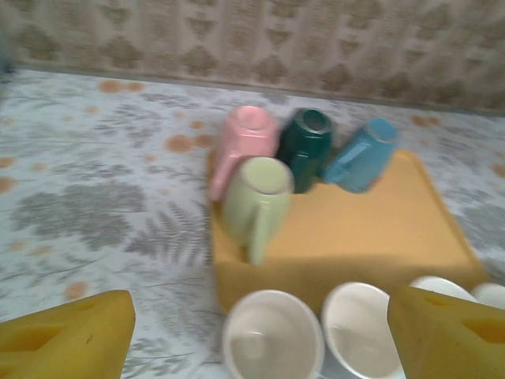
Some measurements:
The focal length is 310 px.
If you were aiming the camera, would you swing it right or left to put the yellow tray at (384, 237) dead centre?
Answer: right
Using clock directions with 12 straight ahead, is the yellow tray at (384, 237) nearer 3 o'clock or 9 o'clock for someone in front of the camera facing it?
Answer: 9 o'clock
